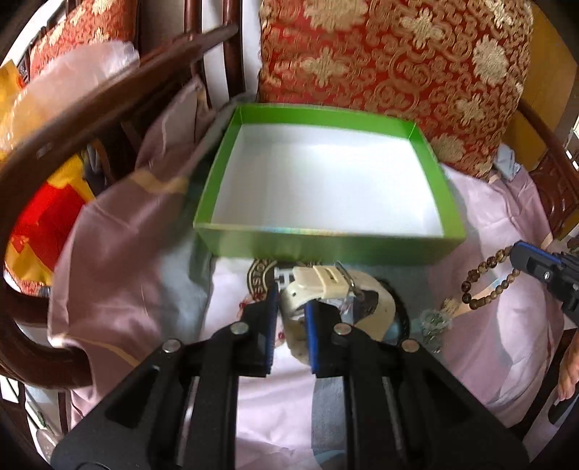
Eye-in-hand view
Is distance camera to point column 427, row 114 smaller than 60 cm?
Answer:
Yes
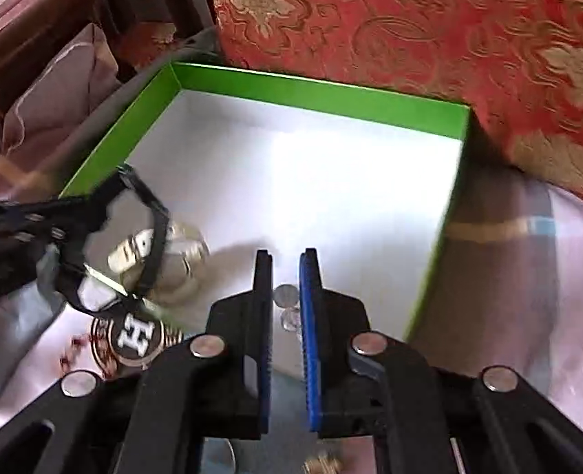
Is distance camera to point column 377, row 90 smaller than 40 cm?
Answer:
Yes
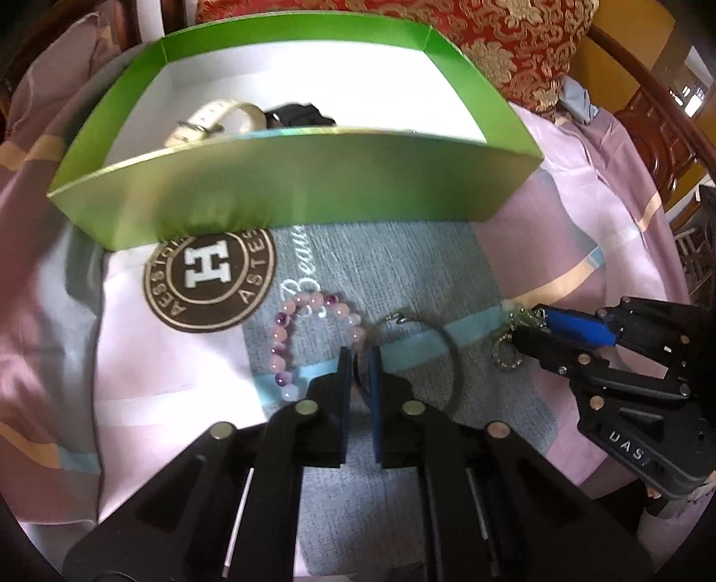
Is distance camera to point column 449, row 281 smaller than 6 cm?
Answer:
No
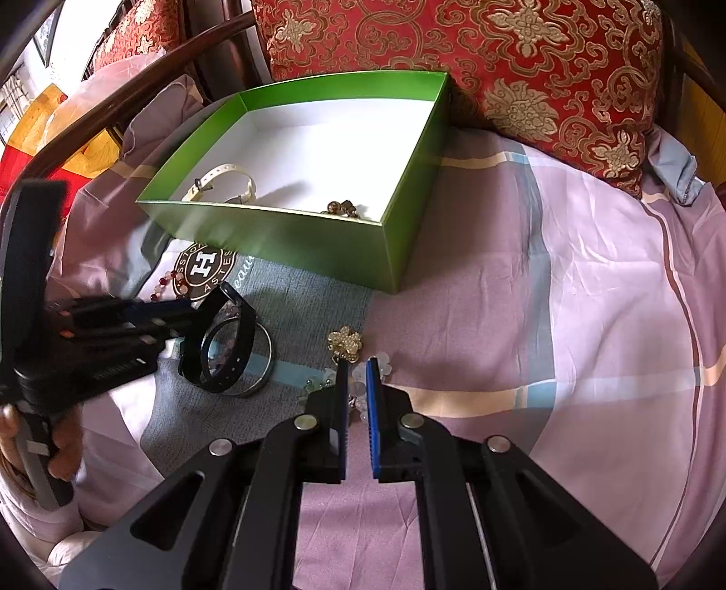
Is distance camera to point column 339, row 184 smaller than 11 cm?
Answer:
No
